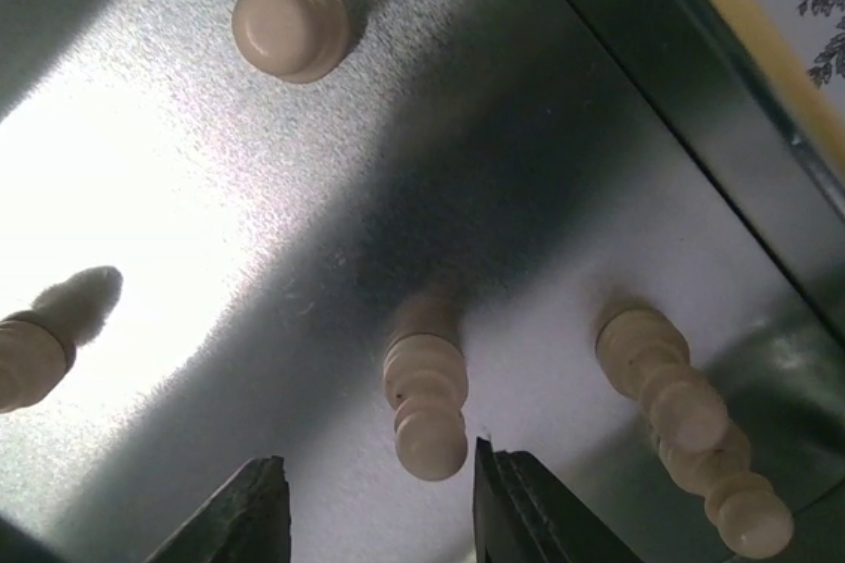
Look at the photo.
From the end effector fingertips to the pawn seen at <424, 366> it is 2.5 cm.
